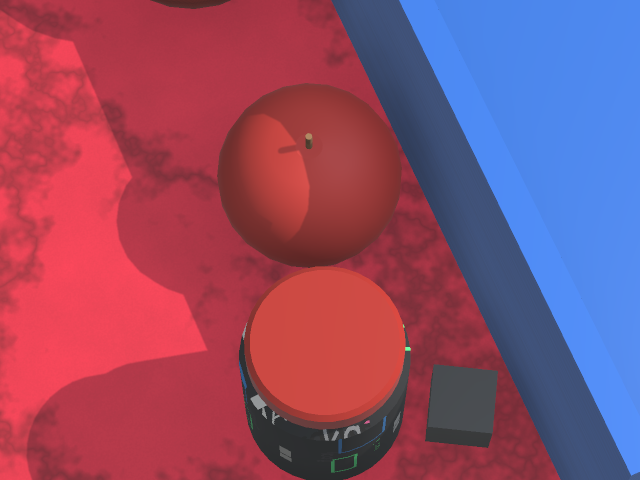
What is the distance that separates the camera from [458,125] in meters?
0.776

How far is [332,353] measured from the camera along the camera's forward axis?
2.536 ft

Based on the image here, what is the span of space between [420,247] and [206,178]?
0.296 ft

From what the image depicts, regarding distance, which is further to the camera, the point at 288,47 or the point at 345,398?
the point at 288,47

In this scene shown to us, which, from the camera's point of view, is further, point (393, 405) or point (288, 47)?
point (288, 47)

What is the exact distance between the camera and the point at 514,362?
0.851 metres

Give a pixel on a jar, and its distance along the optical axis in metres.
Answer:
(324, 373), 0.771 metres

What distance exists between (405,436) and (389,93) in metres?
0.134

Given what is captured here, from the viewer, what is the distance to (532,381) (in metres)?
0.832

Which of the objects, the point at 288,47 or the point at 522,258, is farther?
the point at 288,47

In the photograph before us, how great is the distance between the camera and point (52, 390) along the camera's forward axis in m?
0.868

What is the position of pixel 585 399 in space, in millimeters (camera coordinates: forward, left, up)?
(756, -90, -54)

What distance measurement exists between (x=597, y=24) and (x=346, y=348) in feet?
0.703

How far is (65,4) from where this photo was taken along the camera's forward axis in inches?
36.17

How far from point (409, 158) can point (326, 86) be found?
58 mm

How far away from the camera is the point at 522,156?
89.4cm

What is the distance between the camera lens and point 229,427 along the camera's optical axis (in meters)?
0.863

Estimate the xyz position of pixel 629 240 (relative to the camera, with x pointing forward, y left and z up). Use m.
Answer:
(0.883, -0.123, 0.000)
